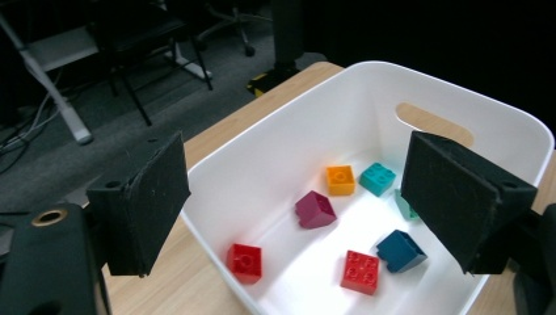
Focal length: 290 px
What's the actual width across the magenta cube at pixel <314, 206>? Give it in centimetres. -> 3.9 cm
What's the actual width across the red block at pixel <359, 278>? Give it in centimetres. -> 3.2 cm
